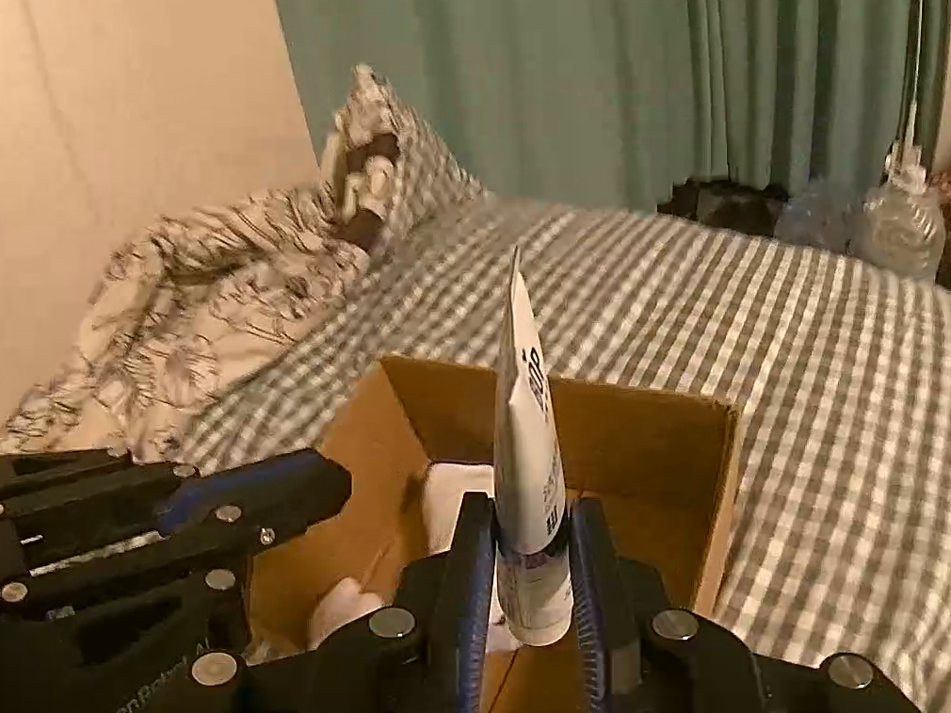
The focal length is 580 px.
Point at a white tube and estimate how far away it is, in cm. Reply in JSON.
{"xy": [531, 474], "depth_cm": 10.7}
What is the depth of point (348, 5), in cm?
78.5
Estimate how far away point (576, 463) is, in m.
0.364
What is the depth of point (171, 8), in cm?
50.9
